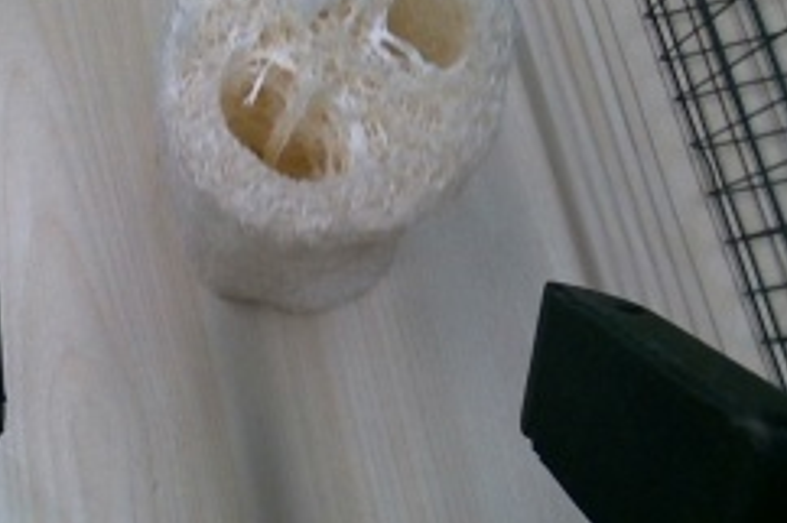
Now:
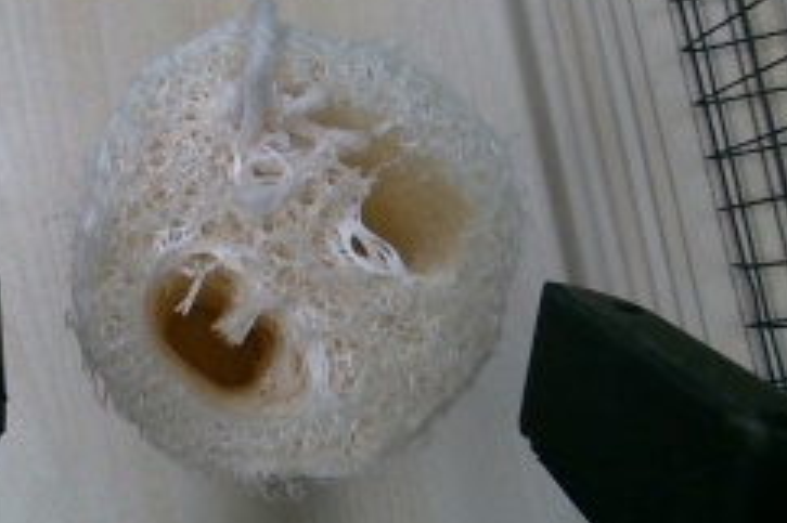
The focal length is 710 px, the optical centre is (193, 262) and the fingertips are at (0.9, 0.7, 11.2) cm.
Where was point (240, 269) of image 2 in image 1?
[293, 67]
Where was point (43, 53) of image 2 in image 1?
[86, 0]
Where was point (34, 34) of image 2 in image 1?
out of view
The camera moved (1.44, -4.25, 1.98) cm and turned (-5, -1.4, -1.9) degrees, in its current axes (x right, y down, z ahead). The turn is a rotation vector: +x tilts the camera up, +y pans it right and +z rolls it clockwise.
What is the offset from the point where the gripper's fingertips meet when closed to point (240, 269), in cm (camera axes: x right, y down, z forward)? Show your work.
Same point in image 1: (293, 67)
Lens distortion: small
Corrected for the turn = (293, 67) rotated by (5, 1.4, 1.9) degrees = (322, 2)
Parallax in y = 2 − 269 = -267 px
Pixels from centre = 2 − 262 = -260 px
Depth = (focal length × move down − pixels from centre × move ahead) / parallax = (710 × (-4.25) − (-260) × 1.98) / (-267) = (-3017.5 − (-514.8)) / (-267) = -2502.7 / (-267) = 9.4 cm
Right of the camera = (x − centre x) × depth / focal length = (240 − 193) × 9.4 / 710 = 0.6 cm
Down from the camera = (y − centre y) × depth / focal length = (269 − 262) × 9.4 / 710 = 0.1 cm
Offset = (right, down, depth) − fingertips = (0.6, 0.1, 9.4) − (0.9, 0.7, 11.2) = (-0.3, -0.6, -1.8) cm
Between the fingers? maybe
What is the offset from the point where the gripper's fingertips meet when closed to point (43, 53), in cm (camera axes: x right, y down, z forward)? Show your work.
Same point in image 1: (86, 0)
Lens distortion: small
Corrected for the turn = (86, 0) rotated by (5, 1.4, 1.9) degrees = (110, -75)
Parallax in y = -75 − 53 = -128 px
Pixels from centre = -75 − 262 = -337 px
Depth = (focal length × move down − pixels from centre × move ahead) / parallax = (710 × (-4.25) − (-337) × 1.98) / (-128) = (-3017.5 − (-667.26)) / (-128) = -2350.24 / (-128) = 18.4 cm
Right of the camera = (x − centre x) × depth / focal length = (43 − 193) × 18.4 / 710 = -3.9 cm
Down from the camera = (y − centre y) × depth / focal length = (53 − 262) × 18.4 / 710 = -5.4 cm
Offset = (right, down, depth) − fingertips = (-3.9, -5.4, 18.4) − (0.9, 0.7, 11.2) = (-4.8, -6.1, 7.2) cm
Between the fingers? no
